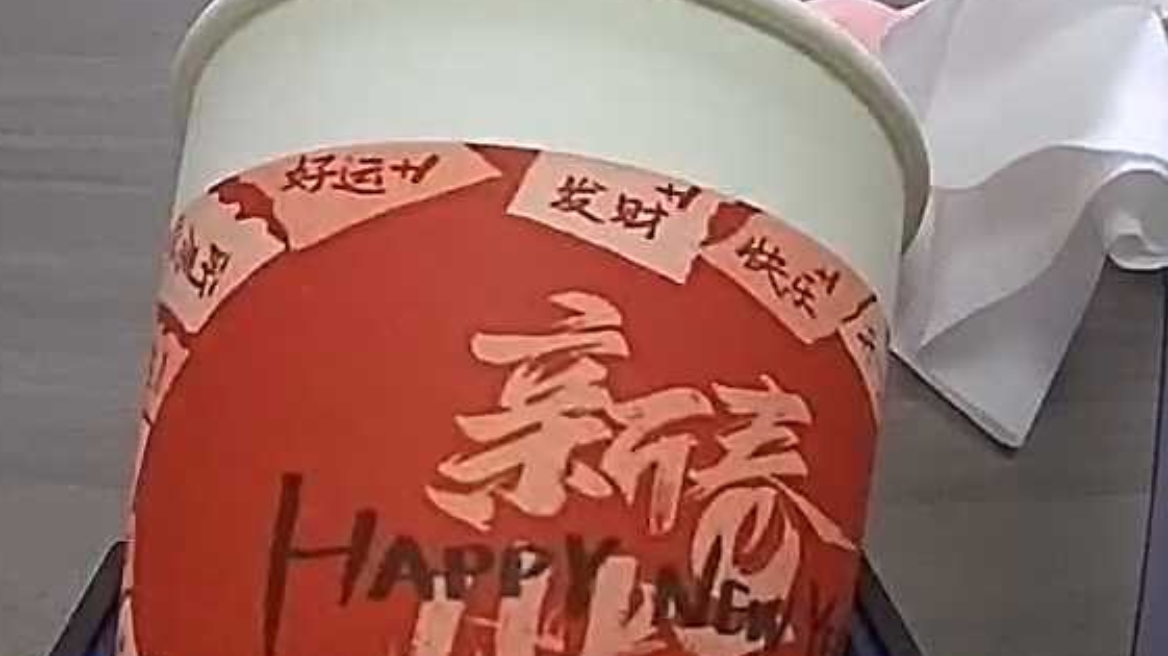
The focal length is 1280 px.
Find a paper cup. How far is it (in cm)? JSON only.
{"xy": [538, 219], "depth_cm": 8.6}
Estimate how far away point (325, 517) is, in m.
0.082
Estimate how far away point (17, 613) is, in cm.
14.0
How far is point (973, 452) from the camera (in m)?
0.166
